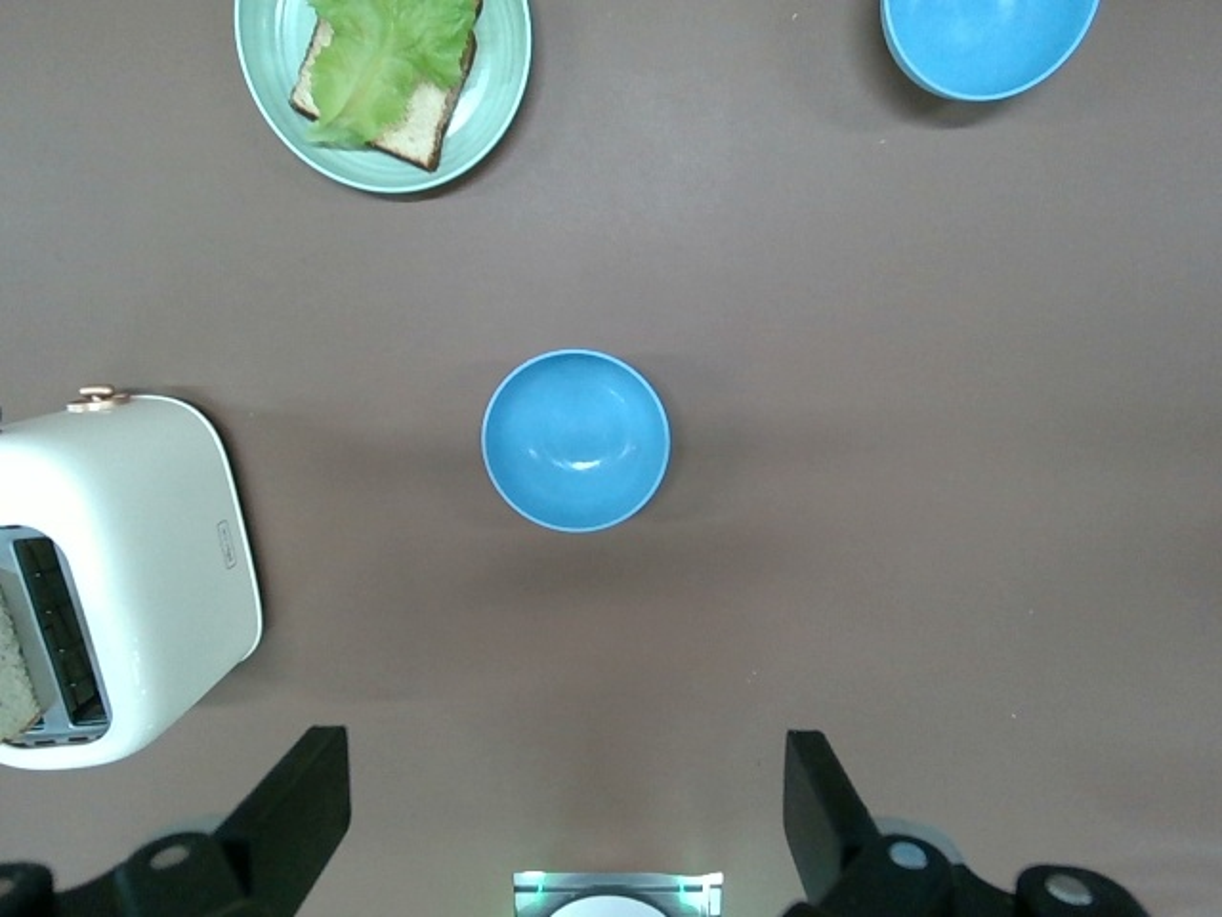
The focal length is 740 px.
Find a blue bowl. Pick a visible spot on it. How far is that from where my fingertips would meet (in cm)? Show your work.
Where the fingertips would meet: at (570, 746), depth ≈ 16.4 cm
Blue bowl: at (575, 421), depth ≈ 56.4 cm
Forward = object depth - fingertip depth = 56.4 - 16.4 = 40.0 cm
Right of the fingertips ≈ -2.1 cm
Down from the fingertips ≈ -9.7 cm
Straight-line distance = sqrt(forward^2 + right^2 + down^2) = sqrt(40.0^2 + (-2.1)^2 + (-9.7)^2) = 41.2 cm
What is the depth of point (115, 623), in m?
0.454
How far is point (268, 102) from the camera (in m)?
0.502
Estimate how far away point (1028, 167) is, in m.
0.515
